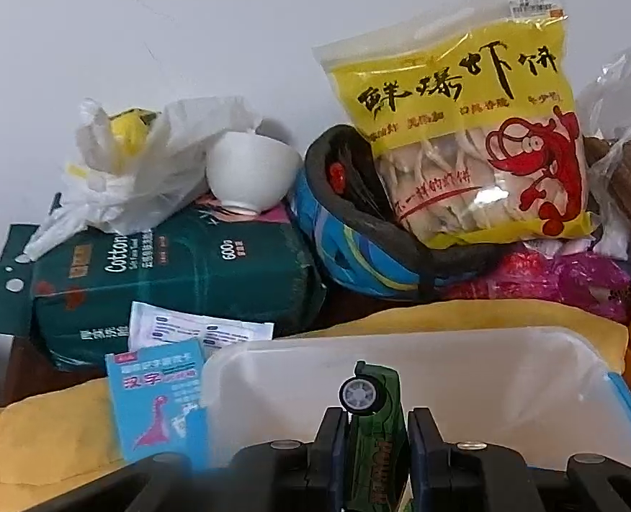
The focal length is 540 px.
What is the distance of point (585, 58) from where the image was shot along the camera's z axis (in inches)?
23.93

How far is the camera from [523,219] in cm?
51.3

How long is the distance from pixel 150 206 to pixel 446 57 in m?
0.348

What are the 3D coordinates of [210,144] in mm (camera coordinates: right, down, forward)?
(-102, -108, 506)

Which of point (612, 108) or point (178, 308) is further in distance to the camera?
point (612, 108)

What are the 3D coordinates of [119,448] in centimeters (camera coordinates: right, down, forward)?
(-16.4, 15.3, 39.8)

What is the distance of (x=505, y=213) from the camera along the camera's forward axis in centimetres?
51.6

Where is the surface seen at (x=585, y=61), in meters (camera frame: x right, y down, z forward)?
(0.341, -0.261, 0.604)

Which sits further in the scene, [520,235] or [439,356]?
[520,235]

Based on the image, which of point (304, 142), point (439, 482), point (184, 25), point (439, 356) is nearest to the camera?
point (439, 482)

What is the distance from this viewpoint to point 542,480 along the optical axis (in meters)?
0.086

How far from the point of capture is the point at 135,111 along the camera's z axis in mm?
443

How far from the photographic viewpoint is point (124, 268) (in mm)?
477

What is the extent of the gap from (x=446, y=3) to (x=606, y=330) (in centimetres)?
38.1

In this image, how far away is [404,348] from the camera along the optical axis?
34.6 cm

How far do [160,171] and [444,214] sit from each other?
283 mm

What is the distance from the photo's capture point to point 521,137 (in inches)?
19.90

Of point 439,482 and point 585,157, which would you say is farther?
point 585,157

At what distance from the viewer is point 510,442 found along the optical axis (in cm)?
41.8

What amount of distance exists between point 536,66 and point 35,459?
60.2cm

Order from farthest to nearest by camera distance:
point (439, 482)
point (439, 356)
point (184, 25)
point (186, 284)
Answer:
point (184, 25) > point (186, 284) > point (439, 356) > point (439, 482)

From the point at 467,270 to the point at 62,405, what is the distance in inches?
16.23

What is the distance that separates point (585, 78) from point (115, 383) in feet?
2.074
